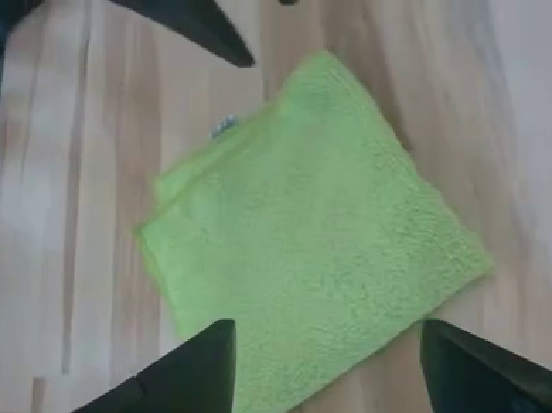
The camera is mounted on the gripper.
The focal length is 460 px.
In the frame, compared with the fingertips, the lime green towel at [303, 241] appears higher.
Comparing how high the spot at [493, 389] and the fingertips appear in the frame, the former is lower.
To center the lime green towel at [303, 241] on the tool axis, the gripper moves 0.1 cm to the left and 2.3 cm down.
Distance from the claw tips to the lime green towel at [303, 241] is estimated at 14.3 cm.
